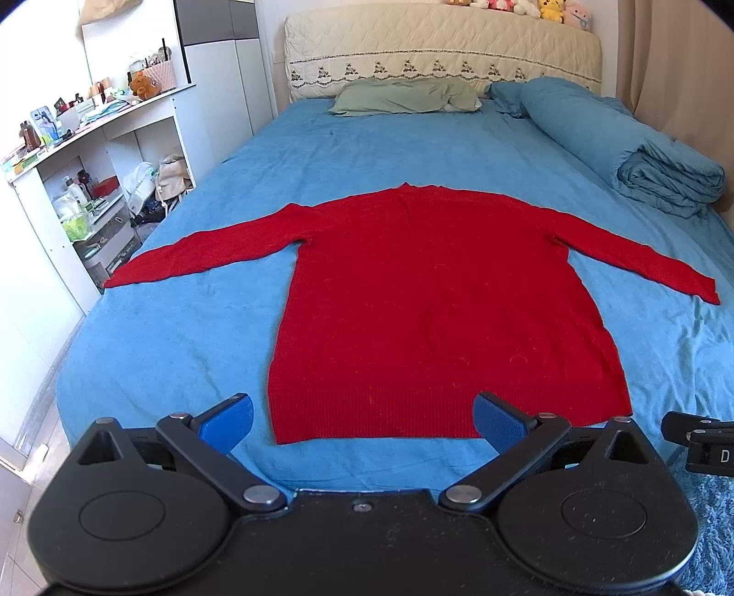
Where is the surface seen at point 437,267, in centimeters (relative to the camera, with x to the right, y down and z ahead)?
(10.7, -7.3, 48.2)

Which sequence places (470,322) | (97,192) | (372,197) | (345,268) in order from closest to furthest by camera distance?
(470,322), (345,268), (372,197), (97,192)

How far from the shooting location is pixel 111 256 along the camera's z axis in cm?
100.1

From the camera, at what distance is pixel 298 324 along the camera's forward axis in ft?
1.402

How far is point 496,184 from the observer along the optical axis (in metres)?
0.703

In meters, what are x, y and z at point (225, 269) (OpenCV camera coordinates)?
(-0.229, -0.079, 0.525)

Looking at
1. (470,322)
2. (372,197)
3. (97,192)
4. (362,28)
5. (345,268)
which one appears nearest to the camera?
(470,322)

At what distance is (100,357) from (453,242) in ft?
1.941

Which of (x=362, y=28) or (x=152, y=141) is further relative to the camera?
(x=362, y=28)

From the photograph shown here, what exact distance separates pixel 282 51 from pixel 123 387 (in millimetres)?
1919

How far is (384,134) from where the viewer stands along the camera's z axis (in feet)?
3.351

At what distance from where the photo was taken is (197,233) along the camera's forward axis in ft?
2.008

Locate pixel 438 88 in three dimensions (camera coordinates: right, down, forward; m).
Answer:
(0.329, -1.006, 1.214)

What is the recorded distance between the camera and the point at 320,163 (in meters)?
0.852

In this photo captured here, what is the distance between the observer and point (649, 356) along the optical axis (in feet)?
1.102

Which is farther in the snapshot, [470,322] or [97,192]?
[97,192]

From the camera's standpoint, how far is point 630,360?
338 millimetres

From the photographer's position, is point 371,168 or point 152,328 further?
point 371,168

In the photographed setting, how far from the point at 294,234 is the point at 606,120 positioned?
2.890 feet

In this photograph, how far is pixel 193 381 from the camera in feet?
1.219

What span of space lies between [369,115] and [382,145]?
448 mm

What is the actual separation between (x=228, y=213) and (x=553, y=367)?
68.0 centimetres

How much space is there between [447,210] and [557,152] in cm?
62.8
